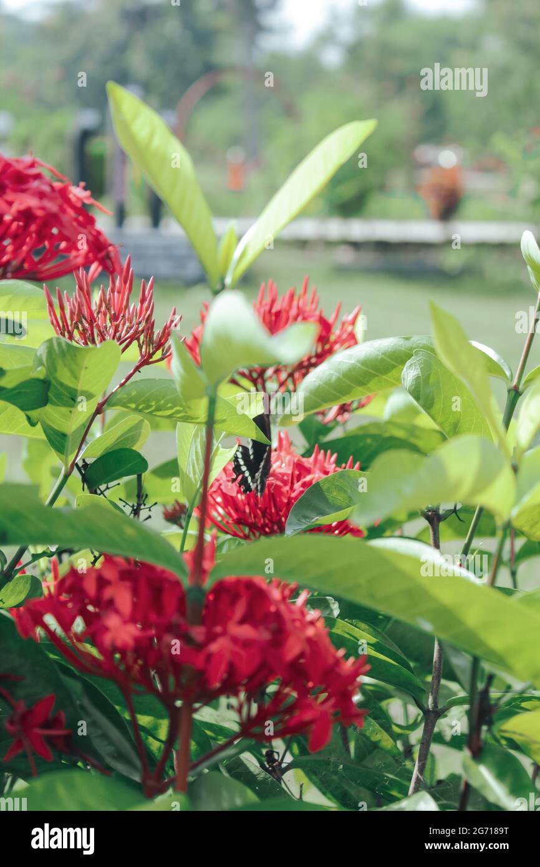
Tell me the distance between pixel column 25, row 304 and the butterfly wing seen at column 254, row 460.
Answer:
126 mm
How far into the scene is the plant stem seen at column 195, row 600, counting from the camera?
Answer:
475 mm
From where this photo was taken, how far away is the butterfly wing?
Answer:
653 mm
